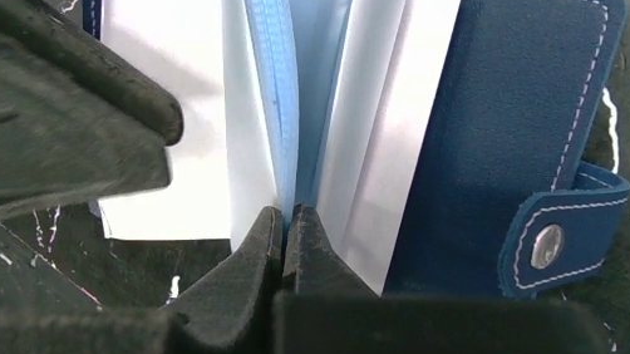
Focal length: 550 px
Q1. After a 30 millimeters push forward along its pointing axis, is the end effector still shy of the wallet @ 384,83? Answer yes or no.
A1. no

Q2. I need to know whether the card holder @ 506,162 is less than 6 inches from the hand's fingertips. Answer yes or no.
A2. yes

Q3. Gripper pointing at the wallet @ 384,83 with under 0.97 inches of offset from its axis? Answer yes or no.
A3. no

